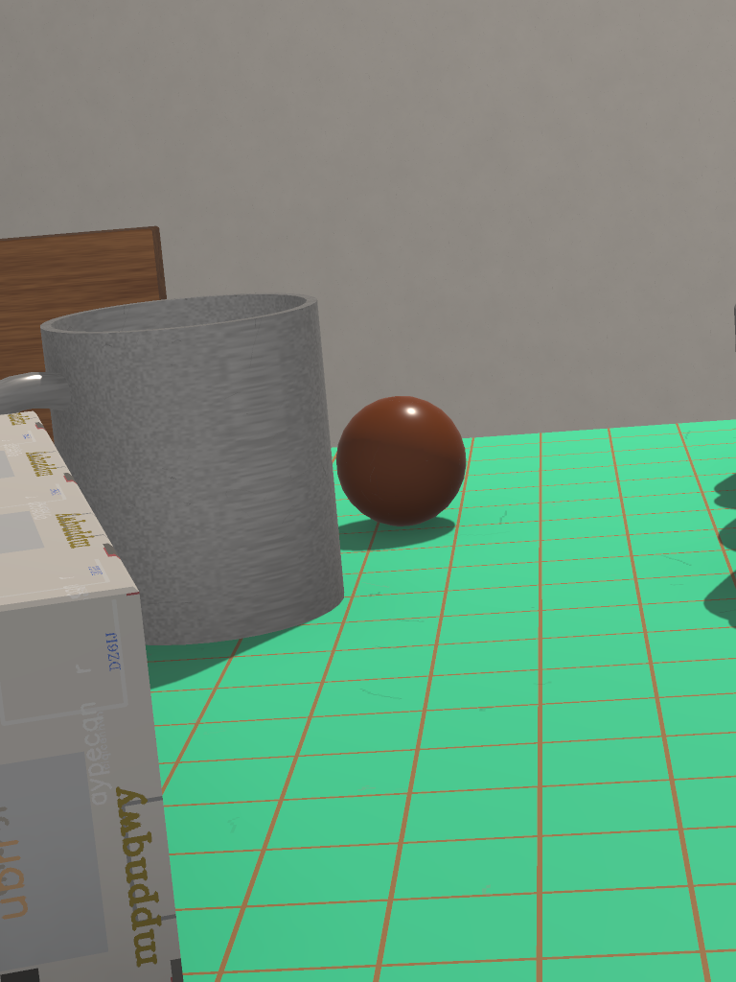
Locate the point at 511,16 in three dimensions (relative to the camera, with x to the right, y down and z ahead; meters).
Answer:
(0.268, -0.886, 3.743)

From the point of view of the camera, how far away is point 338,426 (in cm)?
401.5

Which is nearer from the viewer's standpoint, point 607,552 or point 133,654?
point 133,654

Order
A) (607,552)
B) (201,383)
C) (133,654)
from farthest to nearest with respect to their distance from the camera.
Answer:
(607,552)
(201,383)
(133,654)

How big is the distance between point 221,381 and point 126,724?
0.722 feet

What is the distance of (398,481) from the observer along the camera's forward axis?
63.9 centimetres

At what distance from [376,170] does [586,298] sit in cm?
47.9

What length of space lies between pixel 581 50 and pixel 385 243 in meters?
0.526

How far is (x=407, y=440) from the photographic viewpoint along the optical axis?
0.639 metres

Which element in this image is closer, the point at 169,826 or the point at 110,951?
the point at 110,951

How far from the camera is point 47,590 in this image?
1.051 feet

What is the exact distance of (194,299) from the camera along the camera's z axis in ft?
1.966

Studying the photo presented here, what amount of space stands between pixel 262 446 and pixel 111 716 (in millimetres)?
224

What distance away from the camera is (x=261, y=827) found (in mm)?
406

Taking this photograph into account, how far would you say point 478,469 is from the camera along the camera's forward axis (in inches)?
29.26

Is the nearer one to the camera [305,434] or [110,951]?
[110,951]

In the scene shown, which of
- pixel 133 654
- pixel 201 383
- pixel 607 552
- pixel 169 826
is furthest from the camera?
pixel 607 552

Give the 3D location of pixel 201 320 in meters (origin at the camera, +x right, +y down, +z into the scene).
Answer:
(-0.050, -0.051, 0.600)

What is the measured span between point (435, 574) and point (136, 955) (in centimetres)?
27.7

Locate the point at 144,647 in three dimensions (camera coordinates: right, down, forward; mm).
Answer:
(-36, 25, 319)

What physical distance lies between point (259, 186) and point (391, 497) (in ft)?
11.057

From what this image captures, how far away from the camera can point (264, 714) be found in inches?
18.79

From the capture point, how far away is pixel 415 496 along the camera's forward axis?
0.642m
